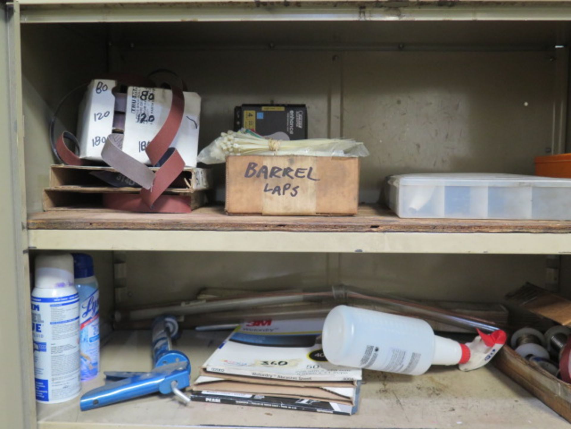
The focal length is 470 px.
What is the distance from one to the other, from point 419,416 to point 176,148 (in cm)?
61

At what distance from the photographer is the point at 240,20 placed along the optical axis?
697 millimetres

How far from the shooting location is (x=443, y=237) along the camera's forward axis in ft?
2.30

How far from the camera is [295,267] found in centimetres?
114

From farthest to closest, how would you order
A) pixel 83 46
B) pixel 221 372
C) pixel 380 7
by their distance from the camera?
pixel 83 46
pixel 221 372
pixel 380 7

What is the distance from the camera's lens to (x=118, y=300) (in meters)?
1.16

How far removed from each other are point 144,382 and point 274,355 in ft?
0.79

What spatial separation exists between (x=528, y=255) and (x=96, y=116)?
99 cm

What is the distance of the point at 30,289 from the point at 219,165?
50 centimetres

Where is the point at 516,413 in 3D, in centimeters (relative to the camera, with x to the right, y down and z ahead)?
(38, 32, 77)

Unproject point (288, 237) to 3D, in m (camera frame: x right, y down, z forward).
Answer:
(0.00, 0.03, 0.71)

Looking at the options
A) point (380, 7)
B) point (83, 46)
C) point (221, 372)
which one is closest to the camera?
point (380, 7)

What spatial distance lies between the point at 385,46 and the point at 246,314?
0.69 meters

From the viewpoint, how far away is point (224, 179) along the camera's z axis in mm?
1112

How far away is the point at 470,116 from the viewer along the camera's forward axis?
1.10 meters

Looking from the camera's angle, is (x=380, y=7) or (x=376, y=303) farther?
(x=376, y=303)

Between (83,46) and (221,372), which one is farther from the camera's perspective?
(83,46)

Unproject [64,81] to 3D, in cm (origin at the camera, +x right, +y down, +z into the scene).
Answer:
(-43, -26, 92)

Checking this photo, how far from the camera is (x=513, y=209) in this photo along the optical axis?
0.76 metres

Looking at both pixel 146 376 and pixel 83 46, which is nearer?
pixel 146 376

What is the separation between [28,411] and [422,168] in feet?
2.98

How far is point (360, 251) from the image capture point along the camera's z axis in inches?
27.4

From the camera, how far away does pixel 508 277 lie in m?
1.12
